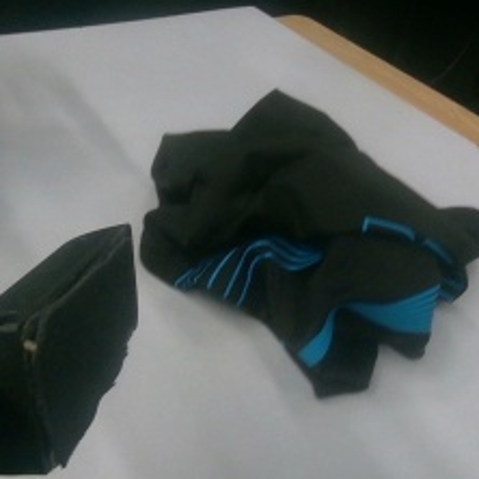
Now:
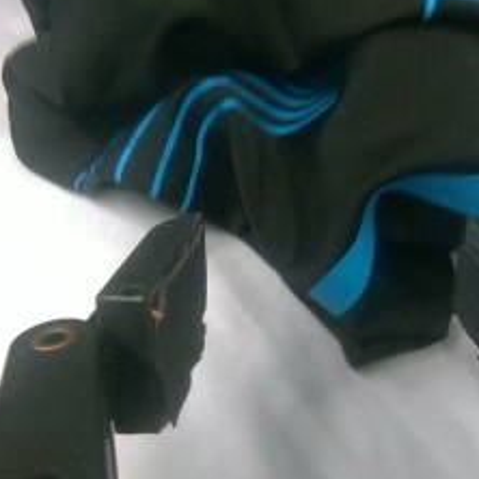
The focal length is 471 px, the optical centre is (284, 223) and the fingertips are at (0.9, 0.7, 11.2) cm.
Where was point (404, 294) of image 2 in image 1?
[347, 361]
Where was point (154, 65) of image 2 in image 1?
[236, 233]
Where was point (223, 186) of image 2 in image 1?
[259, 295]
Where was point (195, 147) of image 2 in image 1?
[247, 273]
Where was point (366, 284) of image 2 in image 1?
[325, 351]
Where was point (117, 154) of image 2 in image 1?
[209, 273]
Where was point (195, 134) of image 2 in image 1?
[248, 266]
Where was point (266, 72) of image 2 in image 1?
[288, 237]
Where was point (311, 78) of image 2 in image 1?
[310, 243]
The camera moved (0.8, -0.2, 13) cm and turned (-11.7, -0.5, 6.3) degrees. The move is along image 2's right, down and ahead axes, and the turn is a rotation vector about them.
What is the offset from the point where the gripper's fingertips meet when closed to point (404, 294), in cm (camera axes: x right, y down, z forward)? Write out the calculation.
Same point in image 1: (347, 361)
Lens distortion: small
Without the rotation = (347, 361) rotated by (11.7, 0.5, -6.3) degrees = (358, 254)
Disparity in x = 358 - 404 = -46 px
Pixels from centre = 358 - 284 = 74 px
Depth = (focal length · move right - pixels from centre · move ahead) / disparity = (471 · 0.8 - 74 · 13) / (-46) = (376.8 - 962) / (-46) = -585.2 / (-46) = 12.7 cm
Right of the camera = (x - centre x) · depth / focal length = (404 - 284) · 12.7 / 471 = 3.2 cm
Down from the camera = (y - centre y) · depth / focal length = (294 - 223) · 12.7 / 471 = 1.9 cm
Offset = (right, down, depth) - fingertips = (3.2, 1.9, 12.7) - (0.9, 0.7, 11.2) = (2.3, 1.2, 1.5) cm
Between the fingers? maybe
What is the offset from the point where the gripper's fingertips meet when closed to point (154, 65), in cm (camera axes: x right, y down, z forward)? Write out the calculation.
Same point in image 1: (236, 233)
Lens distortion: small
Without the rotation = (236, 233) rotated by (11.7, 0.5, -6.3) degrees = (235, 141)
Disparity in x = 235 - 154 = 81 px
Pixels from centre = 235 - 284 = -49 px
Depth = (focal length · move right - pixels from centre · move ahead) / disparity = (471 · 0.8 - (-49) · 13) / 81 = (376.8 - (-637)) / 81 = 1013.8 / 81 = 12.5 cm
Right of the camera = (x - centre x) · depth / focal length = (154 - 284) · 12.5 / 471 = -3.5 cm
Down from the camera = (y - centre y) · depth / focal length = (65 - 223) · 12.5 / 471 = -4.2 cm
Offset = (right, down, depth) - fingertips = (-3.5, -4.2, 12.5) - (0.9, 0.7, 11.2) = (-4.4, -4.9, 1.3) cm
Between the fingers? no
